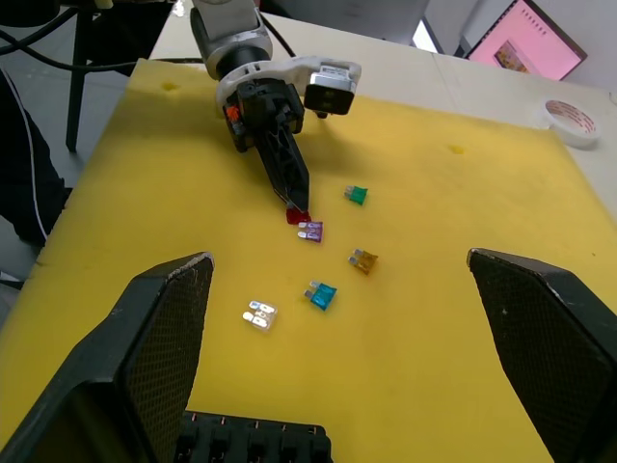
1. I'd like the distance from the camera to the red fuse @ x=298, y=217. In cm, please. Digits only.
30.2
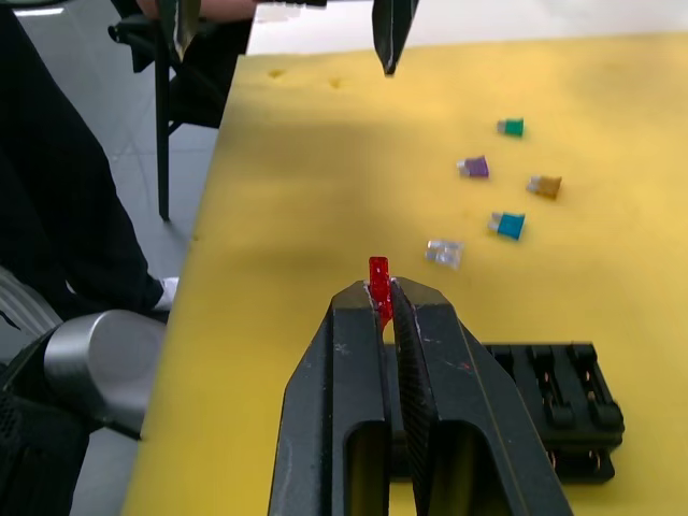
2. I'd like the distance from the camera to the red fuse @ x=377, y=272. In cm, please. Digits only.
10.4
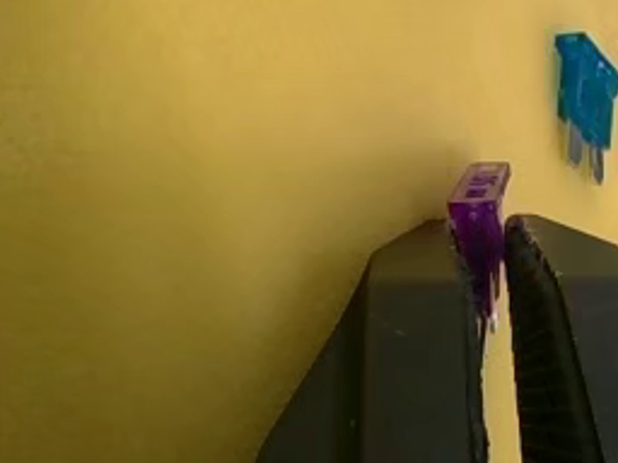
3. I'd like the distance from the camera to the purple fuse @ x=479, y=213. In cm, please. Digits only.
9.9
